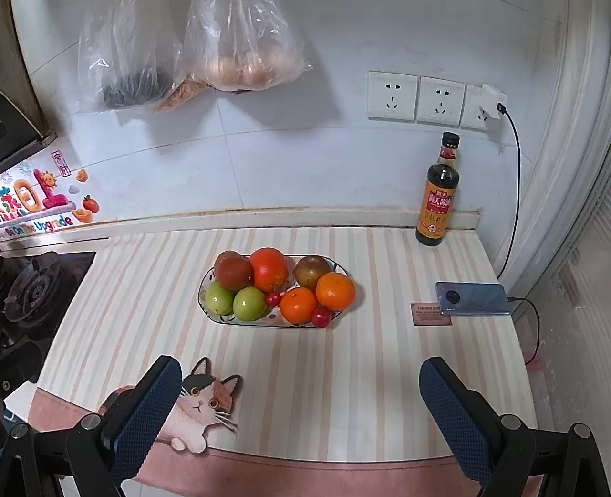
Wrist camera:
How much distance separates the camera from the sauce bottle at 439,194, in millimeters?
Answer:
505mm
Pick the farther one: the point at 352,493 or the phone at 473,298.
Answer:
The phone at 473,298
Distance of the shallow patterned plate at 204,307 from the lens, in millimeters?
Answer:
490mm
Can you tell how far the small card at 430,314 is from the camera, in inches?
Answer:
18.9in
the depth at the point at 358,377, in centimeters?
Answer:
41.2cm
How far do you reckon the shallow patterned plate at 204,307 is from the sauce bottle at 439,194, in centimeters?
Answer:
47.4cm
